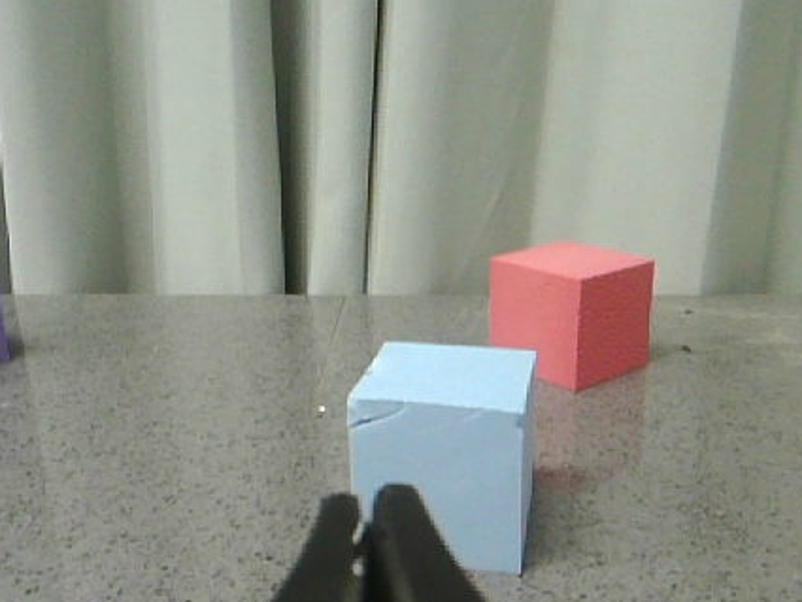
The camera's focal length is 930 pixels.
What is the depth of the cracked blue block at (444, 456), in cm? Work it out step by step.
Actual size ≈ 6.3 cm
Edges: (349, 451), (531, 461)
Apparent size = √((531 − 349)² + (461 − 451)²) = 182 px
Depth = focal length × actual size / apparent size = 930 × 6.3 / 182 = 32.2 cm
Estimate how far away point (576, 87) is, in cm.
62.3
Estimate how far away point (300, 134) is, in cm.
64.2
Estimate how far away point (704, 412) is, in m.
0.450
